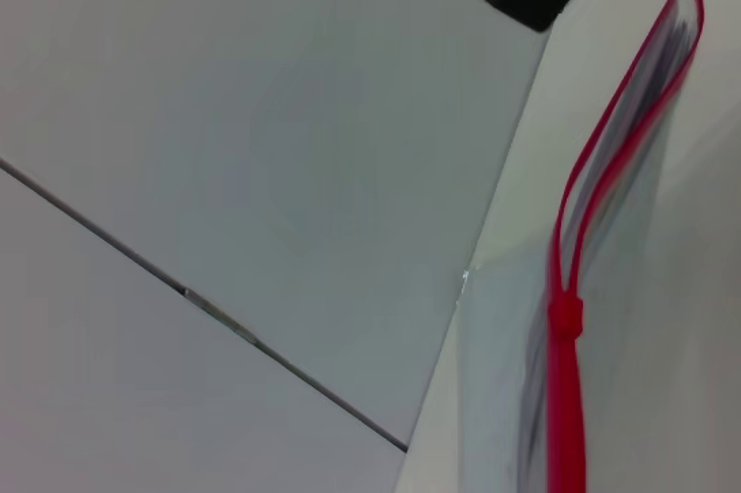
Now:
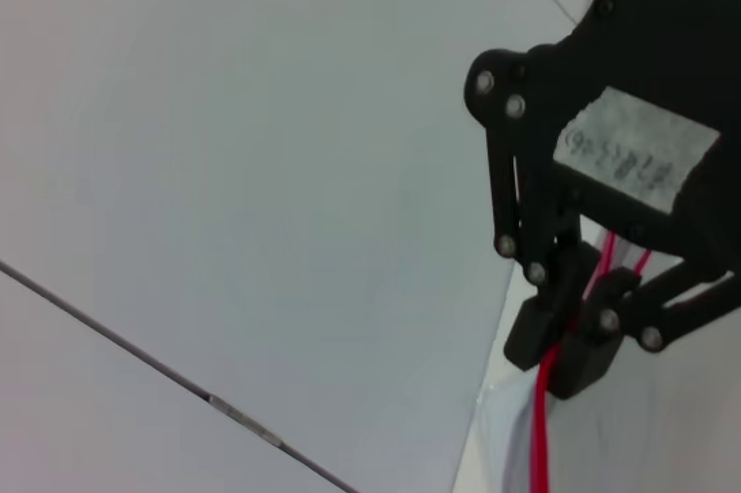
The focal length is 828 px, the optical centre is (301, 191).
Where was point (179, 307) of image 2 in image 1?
[156, 199]
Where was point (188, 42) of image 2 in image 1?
out of view
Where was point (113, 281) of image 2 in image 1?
[89, 168]
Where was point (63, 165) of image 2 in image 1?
[38, 46]
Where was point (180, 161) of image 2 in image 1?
[161, 52]
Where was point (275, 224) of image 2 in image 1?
[257, 123]
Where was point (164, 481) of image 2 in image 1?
[137, 370]
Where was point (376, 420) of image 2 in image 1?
[352, 324]
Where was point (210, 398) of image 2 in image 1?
[186, 291]
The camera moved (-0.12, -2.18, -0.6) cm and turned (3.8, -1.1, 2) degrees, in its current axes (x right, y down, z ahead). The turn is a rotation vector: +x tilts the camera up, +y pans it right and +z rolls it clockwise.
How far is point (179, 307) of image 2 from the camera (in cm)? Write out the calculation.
Same point in image 1: (156, 199)
Lens distortion: small
Corrected for the turn = (156, 199) rotated by (-3.8, 1.1, -2) degrees = (173, 259)
Shift in y = 259 - 307 = -48 px
Pixels from centre = 259 - 191 = 68 px
Depth = (focal length * move down - pixels from centre * move ahead) / shift = (828 * (-2.18) - 68 * (-0.6)) / (-48) = (-1805.04 - (-40.8)) / (-48) = -1764.24 / (-48) = 36.8 cm
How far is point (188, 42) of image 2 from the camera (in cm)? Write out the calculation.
Same point in image 1: out of view, so can't triangulate
Depth ~ 40.2 cm
